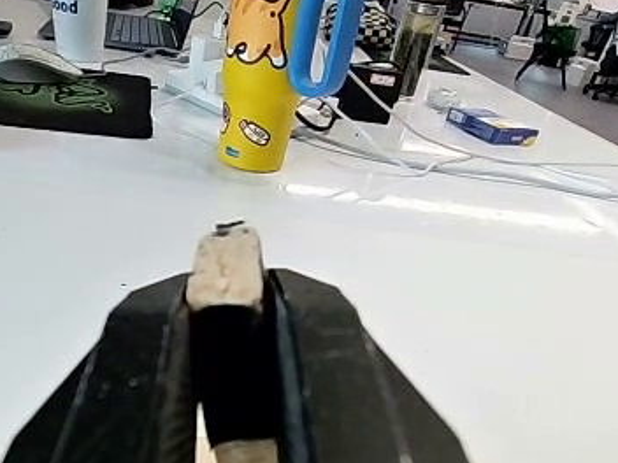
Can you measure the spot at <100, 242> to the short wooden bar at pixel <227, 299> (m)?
It's about 0.265 metres.
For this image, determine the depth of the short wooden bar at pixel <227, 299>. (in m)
Estimated at 0.079 metres.
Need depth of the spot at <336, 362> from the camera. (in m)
The camera is 0.066 metres from the spot at <336, 362>.
